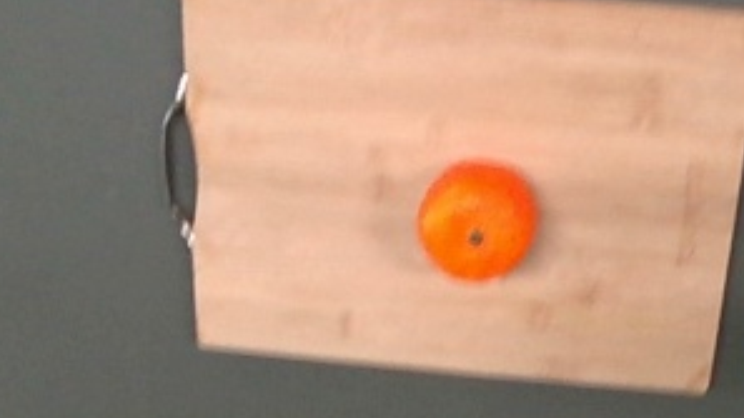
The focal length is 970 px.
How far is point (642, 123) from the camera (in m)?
0.561
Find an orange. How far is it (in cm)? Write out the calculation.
Location: (479, 221)
Edge pixels: (417, 221), (539, 221)
Size in the image = 539 - 417 = 122 px
Actual size ≈ 6.9 cm
Depth = focal length · actual size / size in the image = 970 · 6.9 / 122 = 54.9 cm
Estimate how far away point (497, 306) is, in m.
0.604
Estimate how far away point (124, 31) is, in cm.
57.6
